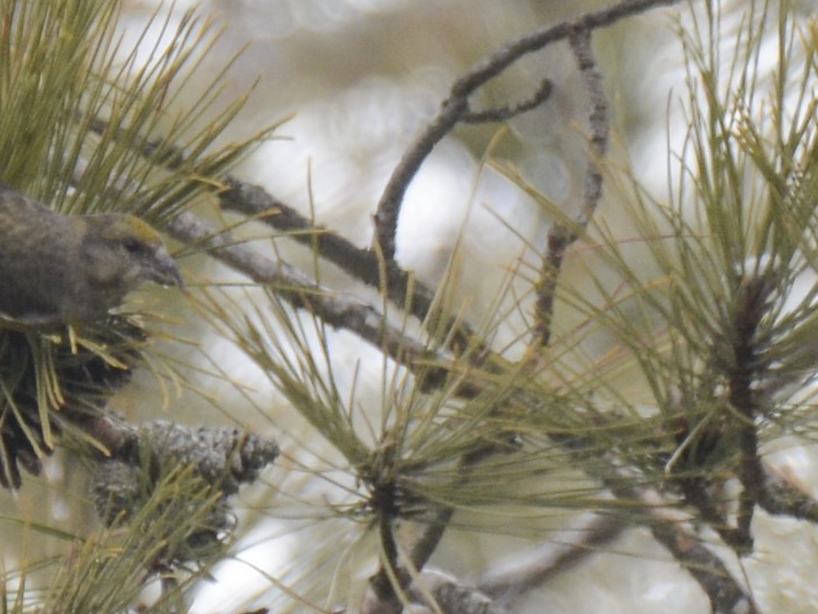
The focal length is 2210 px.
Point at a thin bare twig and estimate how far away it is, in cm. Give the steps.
Location: (588, 192)
Endpoints: (536, 355), (588, 33)
Apparent span = √((588 − 536)² + (355 − 33)²) = 326 px
Physical span ≈ 12.7 cm
Distance = focal length × physical span ÷ apparent span = 2210 × 12.7 ÷ 326 = 86.1 cm
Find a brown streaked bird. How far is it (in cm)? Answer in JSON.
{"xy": [8, 238], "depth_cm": 90.7}
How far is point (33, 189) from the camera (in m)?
0.92
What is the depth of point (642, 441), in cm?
84.2
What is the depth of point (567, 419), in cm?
82.9
